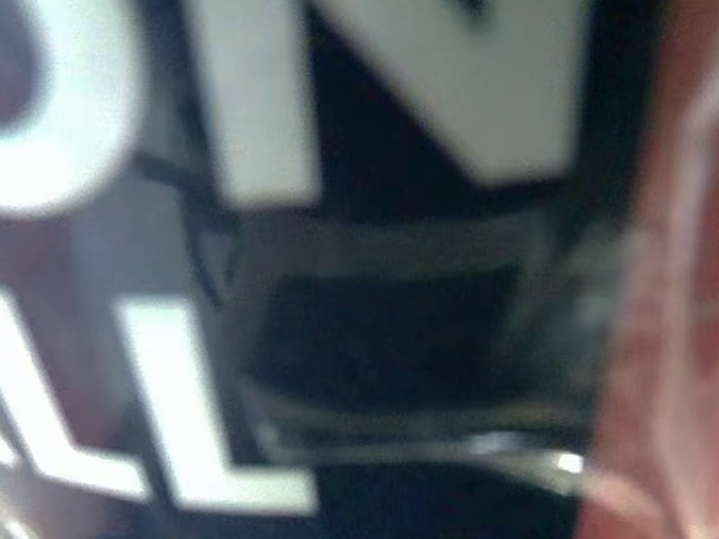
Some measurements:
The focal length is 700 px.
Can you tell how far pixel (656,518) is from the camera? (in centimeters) 5.3cm.
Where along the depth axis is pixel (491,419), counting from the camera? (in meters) 0.044m.
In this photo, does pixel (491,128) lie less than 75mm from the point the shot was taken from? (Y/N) Y.
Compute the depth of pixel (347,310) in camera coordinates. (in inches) 1.6in.
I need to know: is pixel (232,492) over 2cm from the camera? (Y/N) Y.
